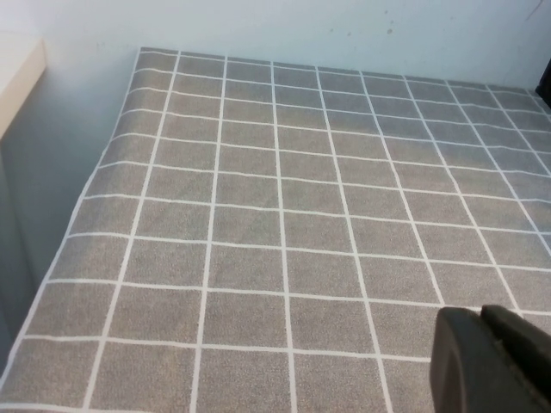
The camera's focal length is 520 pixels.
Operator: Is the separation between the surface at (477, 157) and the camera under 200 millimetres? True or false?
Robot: false
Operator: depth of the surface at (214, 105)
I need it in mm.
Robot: approx. 495 millimetres
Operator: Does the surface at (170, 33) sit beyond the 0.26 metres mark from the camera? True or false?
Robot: true
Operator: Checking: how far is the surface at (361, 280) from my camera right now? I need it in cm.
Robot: approx. 34.4 centimetres
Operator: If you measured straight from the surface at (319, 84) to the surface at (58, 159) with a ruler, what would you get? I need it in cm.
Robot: approx. 34.2 centimetres
